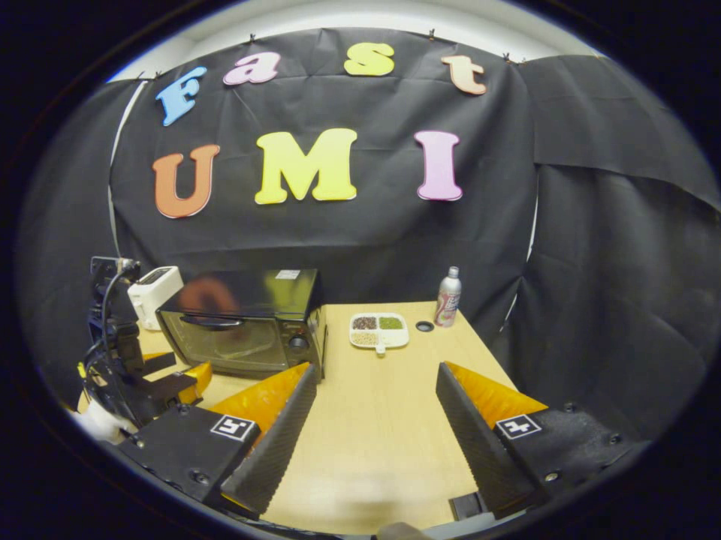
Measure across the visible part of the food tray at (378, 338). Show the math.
Physical size ≈ 15.6 cm
Edge pixels: (349, 333), (408, 333)
Size in pixels = 408 - 349 = 59 px
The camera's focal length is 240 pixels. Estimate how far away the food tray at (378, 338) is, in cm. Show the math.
Distance from the camera = focal length · physical size / size in pixels = 240 · 15.6 / 59 = 63.5 cm
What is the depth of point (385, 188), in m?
0.74
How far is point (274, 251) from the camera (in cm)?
76.5
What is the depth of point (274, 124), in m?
0.62
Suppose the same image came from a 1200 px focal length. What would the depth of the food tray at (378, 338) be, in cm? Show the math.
Distance from the camera = focal length · physical size / size in pixels = 1200 · 15.6 / 59 = 317.3 cm
